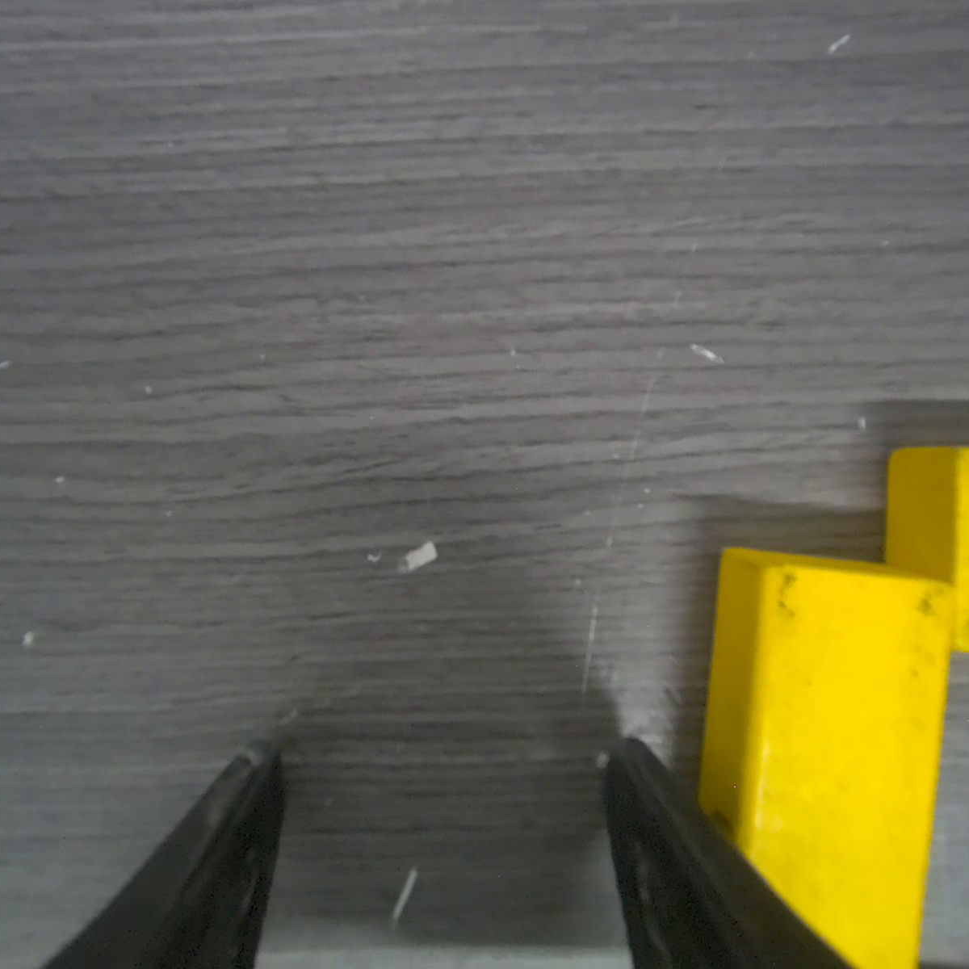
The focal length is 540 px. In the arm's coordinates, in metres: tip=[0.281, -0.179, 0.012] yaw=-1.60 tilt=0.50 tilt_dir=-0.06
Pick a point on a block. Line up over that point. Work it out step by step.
Block: pixel (827, 694)
Going straight down, the gripper lands at: (430, 772)
Gap right in the image ≈ 0.059 m
Gap up in the image ≈ 0.018 m
Image right, in the arm's axes = (cos(yaw), sin(yaw)) = (cos(-1.60), sin(-1.60)) = (-0.029, -1.000)
Image up, in the arm's axes = (-sin(yaw), cos(yaw)) = (1.000, -0.029)
Move = gap right · image right + gap up · image up = 0.059 · (-0.029, -1.000) + 0.018 · (1.000, -0.029) = (0.016, -0.060) m
Target = tip + move = (0.281, -0.179) + (0.016, -0.060) = (0.297, -0.239) m
Distance to move = √(0.016² + (-0.060)²) = 0.062 m
Lined up before the move (within 0.02 m)? 0.062 ≥ 0.02, so no
